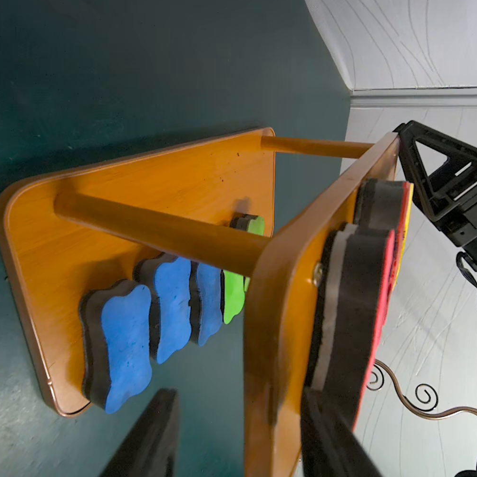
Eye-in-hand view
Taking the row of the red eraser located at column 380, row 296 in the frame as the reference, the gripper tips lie below it.
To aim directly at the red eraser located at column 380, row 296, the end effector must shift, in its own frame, up.
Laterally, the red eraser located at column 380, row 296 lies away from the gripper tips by 1.7 in to the right.
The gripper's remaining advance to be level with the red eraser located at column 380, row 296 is 0.7 in.
